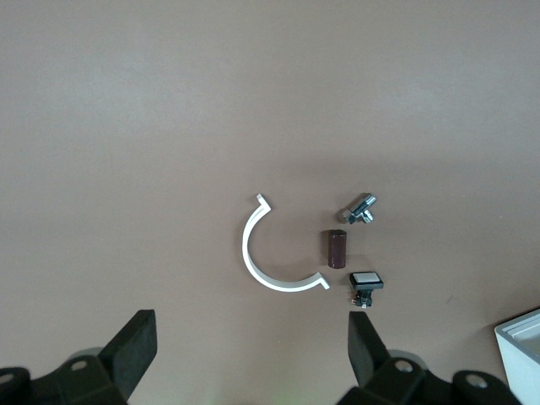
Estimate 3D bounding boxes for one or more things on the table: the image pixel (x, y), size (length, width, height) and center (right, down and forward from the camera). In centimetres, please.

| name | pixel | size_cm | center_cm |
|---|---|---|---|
| metal pipe fitting | [359, 210] | [4.8, 4.7, 1.8] | [14.6, 1.0, 54.2] |
| dark brown cylinder | [337, 238] | [6.1, 2.5, 2.1] | [11.3, 7.7, 55.4] |

